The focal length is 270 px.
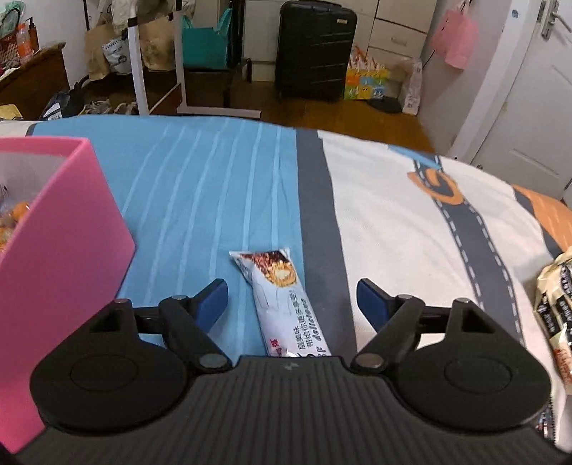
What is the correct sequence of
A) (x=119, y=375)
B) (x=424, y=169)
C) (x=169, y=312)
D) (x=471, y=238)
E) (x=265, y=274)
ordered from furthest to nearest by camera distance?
1. (x=424, y=169)
2. (x=471, y=238)
3. (x=265, y=274)
4. (x=169, y=312)
5. (x=119, y=375)

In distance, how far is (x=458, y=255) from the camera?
215 mm

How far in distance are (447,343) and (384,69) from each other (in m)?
1.606

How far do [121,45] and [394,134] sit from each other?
1.482 meters

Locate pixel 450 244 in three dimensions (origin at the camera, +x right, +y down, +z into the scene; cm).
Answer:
(15.7, 2.4, 22.4)

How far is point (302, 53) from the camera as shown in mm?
1102

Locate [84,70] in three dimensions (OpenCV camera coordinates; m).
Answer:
(-1.226, -0.898, 1.056)

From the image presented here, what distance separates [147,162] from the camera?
260 millimetres

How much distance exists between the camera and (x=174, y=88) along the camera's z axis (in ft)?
3.014

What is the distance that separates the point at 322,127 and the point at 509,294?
3.561ft

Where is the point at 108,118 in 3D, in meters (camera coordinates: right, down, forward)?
(-0.272, -0.152, 0.315)

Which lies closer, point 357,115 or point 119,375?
point 119,375

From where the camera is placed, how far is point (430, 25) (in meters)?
1.071

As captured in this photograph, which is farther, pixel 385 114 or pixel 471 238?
pixel 385 114

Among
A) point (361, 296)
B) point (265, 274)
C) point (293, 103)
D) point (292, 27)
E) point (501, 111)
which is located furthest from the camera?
point (293, 103)

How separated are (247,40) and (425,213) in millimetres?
1397

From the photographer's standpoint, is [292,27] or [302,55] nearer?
[292,27]

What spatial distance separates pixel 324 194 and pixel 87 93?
5.507ft

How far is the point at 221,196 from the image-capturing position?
24.0 cm

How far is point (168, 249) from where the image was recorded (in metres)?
0.199

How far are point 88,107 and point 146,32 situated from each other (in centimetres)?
49.2

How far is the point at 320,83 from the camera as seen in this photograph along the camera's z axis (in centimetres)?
123.0

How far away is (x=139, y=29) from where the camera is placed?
870 mm
